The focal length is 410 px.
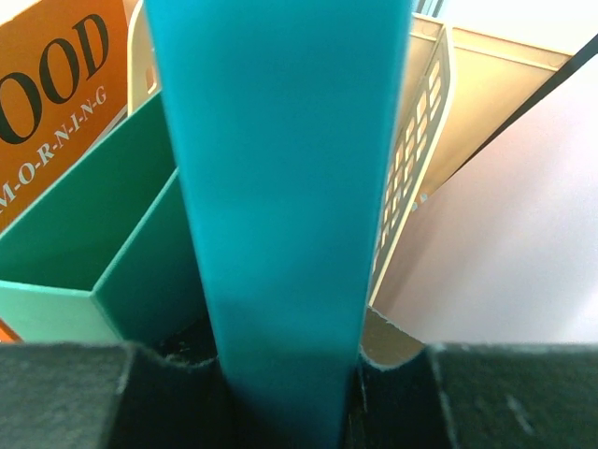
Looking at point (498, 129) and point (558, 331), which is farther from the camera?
point (498, 129)

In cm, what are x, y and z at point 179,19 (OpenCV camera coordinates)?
(-1.2, -2.0, 3.9)

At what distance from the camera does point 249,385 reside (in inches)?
2.84

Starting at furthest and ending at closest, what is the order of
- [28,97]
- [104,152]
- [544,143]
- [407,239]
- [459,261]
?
[407,239]
[459,261]
[544,143]
[28,97]
[104,152]

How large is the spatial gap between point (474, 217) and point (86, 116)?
235mm

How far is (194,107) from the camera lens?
0.146ft

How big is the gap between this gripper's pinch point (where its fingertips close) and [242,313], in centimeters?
8.8

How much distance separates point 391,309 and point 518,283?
0.110m

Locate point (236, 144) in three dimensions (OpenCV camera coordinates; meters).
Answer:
(-0.007, -0.009, 0.047)

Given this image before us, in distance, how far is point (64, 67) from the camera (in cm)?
20.3

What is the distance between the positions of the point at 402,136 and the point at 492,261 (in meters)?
0.112

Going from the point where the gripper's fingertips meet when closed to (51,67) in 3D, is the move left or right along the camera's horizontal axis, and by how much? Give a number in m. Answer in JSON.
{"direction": "left", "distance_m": 0.119}

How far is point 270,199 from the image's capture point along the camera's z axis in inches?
2.02

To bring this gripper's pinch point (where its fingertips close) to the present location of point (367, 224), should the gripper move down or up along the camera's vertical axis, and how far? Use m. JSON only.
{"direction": "up", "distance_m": 0.017}

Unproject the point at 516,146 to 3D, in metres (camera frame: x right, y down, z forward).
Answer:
(0.126, -0.045, 0.235)

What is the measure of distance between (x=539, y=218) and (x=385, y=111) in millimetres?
188

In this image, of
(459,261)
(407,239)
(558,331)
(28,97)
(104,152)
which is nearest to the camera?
(104,152)

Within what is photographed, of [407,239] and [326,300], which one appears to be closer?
[326,300]

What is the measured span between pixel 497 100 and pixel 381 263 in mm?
133

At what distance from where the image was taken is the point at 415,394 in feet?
0.115

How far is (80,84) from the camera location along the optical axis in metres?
0.217

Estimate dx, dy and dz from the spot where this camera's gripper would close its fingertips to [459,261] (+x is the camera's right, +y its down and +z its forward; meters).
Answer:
(0.099, 0.005, 0.093)

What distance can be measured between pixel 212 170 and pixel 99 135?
0.751 feet

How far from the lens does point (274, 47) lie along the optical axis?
4.1cm

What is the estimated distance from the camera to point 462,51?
253mm

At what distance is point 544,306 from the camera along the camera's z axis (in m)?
0.176

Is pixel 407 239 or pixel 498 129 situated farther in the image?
pixel 407 239
